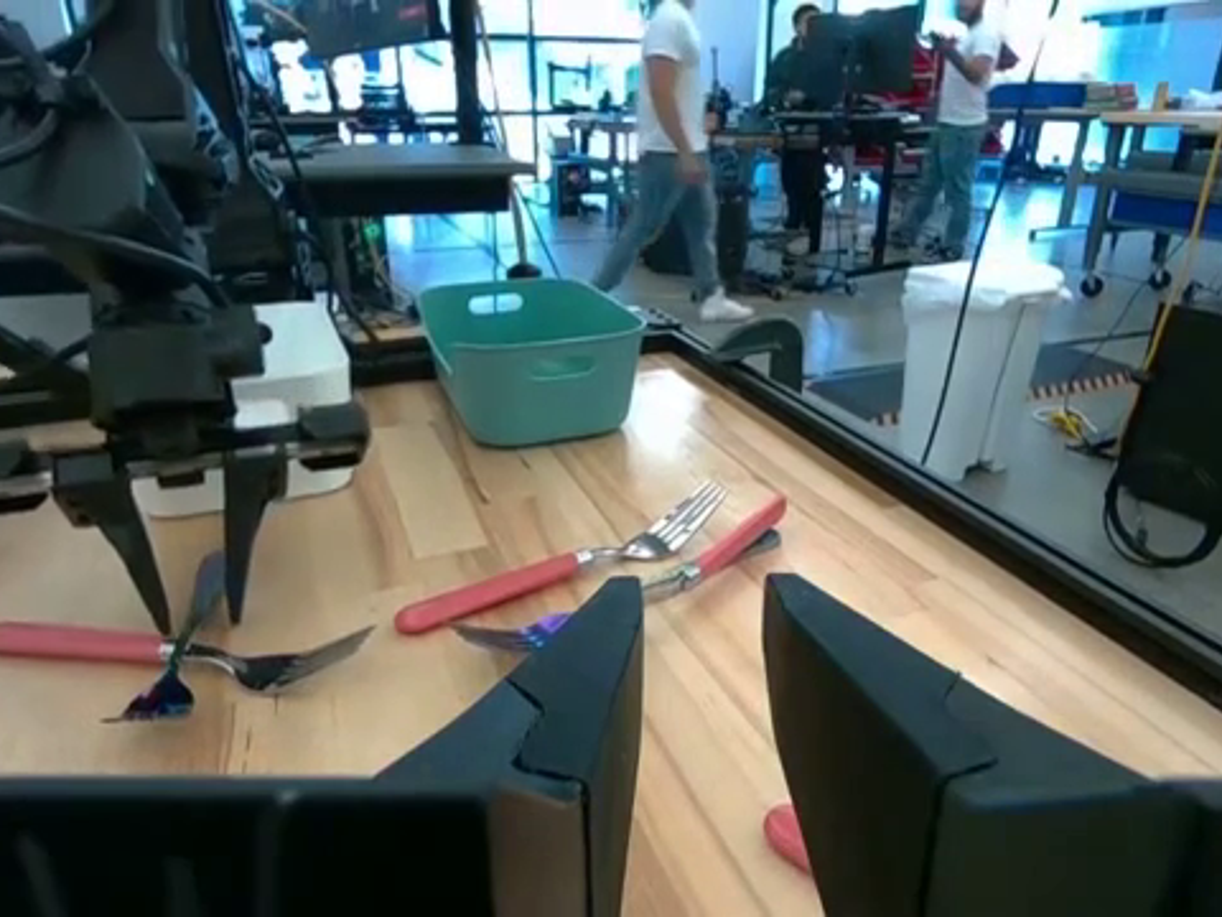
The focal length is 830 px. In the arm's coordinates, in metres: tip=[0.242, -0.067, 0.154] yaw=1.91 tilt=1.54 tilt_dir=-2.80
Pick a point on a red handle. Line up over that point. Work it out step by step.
Red handle: pixel (477, 597)
Where the gripper would land: below the image
Gap right in the image ≈ -0.087 m
Gap up in the image ≈ 0.258 m
Image right, in the arm's axes = (cos(yaw), sin(yaw)) = (cos(1.91), sin(1.91)) = (-0.333, 0.943)
Image up, in the arm's axes = (-sin(yaw), cos(yaw)) = (-0.943, -0.333)
Move = gap right × image right + gap up × image up = -0.087 × (-0.333, 0.943) + 0.258 × (-0.943, -0.333) = (-0.214, -0.168) m
Target = tip + move = (0.242, -0.067) + (-0.214, -0.168) = (0.028, -0.235) m
Length of the move = √((-0.214)² + (-0.168)²) = 0.272 m
Lined up before the move (within 0.02 m)? 0.272 ≥ 0.02, so no
